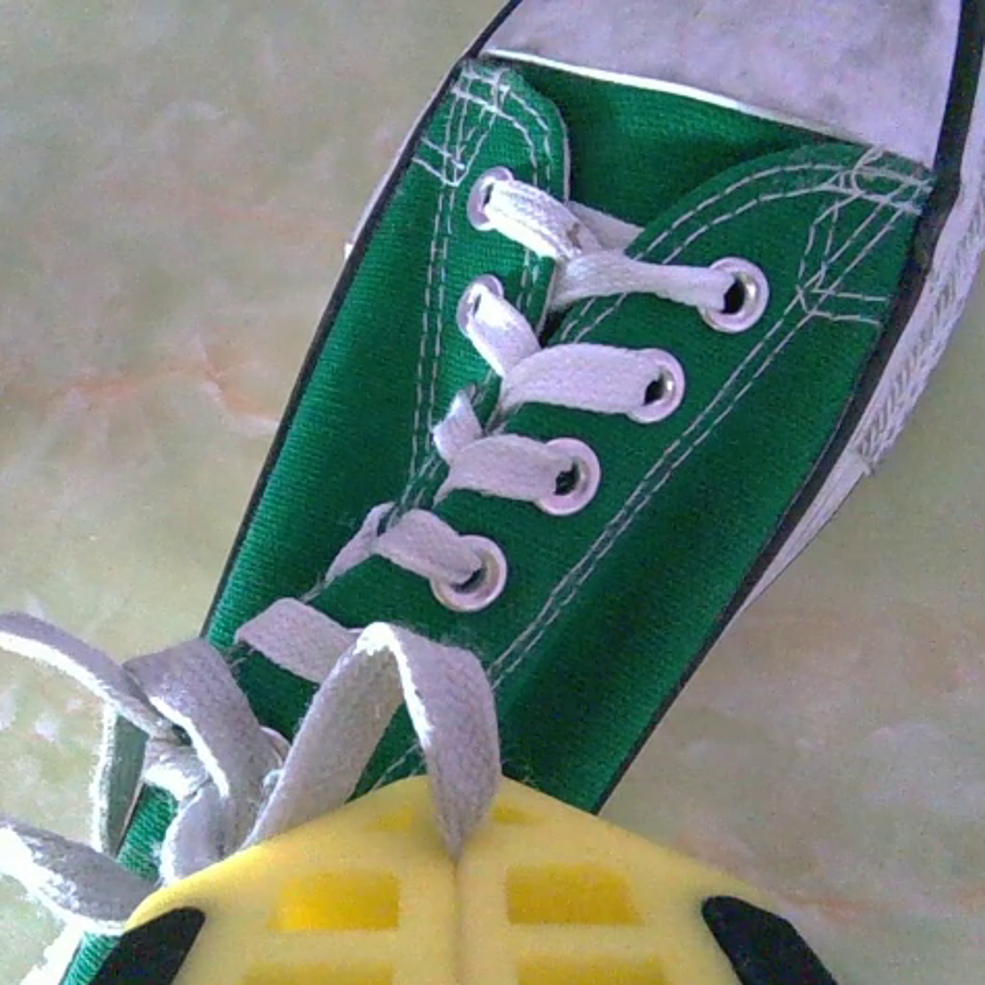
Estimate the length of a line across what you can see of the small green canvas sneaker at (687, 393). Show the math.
Actual span ≈ 8.9 cm
Opposite edges: (350, 260), (876, 468)
Span in pixels = sqrt((876 - 350)^2 + (468 - 260)^2) = 566 px
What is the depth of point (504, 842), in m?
0.07
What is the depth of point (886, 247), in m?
0.11
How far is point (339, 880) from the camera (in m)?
0.07
